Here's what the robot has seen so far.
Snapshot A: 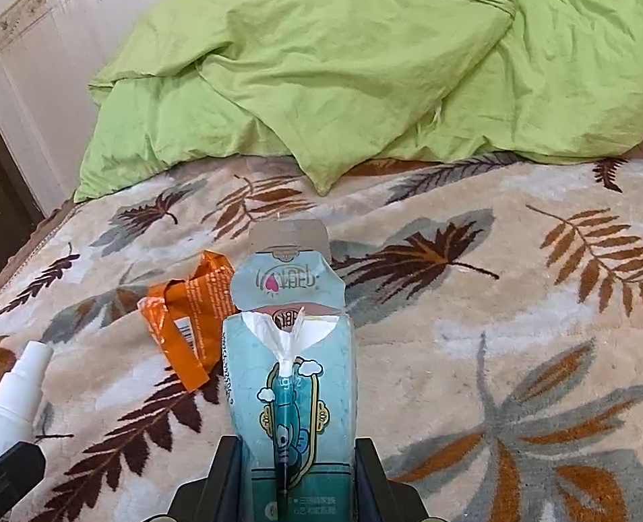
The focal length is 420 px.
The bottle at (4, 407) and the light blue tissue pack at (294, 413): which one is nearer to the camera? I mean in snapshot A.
the light blue tissue pack
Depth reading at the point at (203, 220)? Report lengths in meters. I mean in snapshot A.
approx. 0.440 m
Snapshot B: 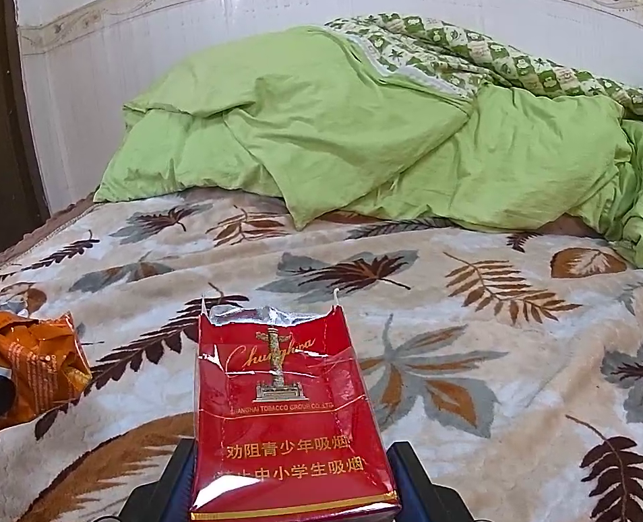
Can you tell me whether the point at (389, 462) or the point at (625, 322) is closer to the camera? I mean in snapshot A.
the point at (389, 462)
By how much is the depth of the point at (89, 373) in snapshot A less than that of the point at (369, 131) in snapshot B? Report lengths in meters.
0.342 m
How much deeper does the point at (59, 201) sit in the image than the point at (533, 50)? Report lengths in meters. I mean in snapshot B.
approx. 0.284 m
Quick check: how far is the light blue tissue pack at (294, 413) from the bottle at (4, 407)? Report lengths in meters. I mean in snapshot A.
approx. 0.129 m
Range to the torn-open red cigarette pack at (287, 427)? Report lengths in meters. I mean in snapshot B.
approx. 0.105 m
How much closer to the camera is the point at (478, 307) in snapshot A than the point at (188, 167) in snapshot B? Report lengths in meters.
0.409 m
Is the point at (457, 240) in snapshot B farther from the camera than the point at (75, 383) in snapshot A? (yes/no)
yes
